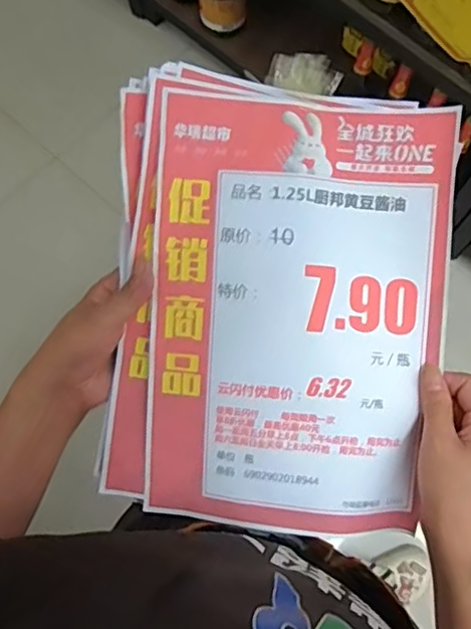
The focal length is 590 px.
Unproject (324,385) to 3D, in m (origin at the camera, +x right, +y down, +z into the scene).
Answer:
(0.062, 0.048, 0.399)

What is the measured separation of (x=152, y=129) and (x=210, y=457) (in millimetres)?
224

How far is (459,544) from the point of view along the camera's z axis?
0.350 m

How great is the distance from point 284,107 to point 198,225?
0.328 ft

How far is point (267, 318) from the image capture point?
405mm

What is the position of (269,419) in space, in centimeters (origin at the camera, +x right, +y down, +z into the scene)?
(2.5, 7.2, 40.6)

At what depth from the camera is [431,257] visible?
40.0 cm

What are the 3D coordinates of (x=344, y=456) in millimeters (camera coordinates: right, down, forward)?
(76, 97, 399)

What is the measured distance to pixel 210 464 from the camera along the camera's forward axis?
1.369 feet

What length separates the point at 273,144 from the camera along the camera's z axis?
1.351 ft

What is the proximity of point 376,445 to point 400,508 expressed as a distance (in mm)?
49

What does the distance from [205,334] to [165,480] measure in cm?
11.0

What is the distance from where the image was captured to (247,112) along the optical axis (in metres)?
0.405

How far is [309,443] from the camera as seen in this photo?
0.402m

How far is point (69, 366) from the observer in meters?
0.410

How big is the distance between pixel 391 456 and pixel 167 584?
0.202 m

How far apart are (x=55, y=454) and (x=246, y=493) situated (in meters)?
0.137

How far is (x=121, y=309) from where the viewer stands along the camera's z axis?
418 mm
